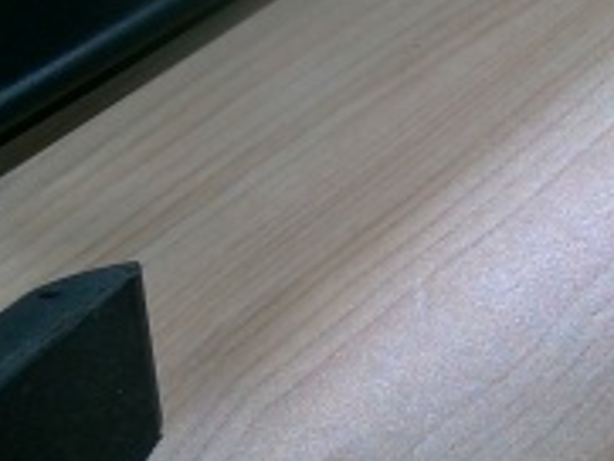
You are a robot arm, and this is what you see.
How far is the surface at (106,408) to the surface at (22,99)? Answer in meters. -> 0.100 meters
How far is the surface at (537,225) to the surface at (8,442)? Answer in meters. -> 0.088 meters
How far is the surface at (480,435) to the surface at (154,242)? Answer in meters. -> 0.073 meters
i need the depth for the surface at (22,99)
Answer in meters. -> 0.163 meters
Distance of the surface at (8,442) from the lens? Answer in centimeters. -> 6.8 centimeters
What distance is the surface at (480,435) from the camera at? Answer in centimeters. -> 10.6 centimeters
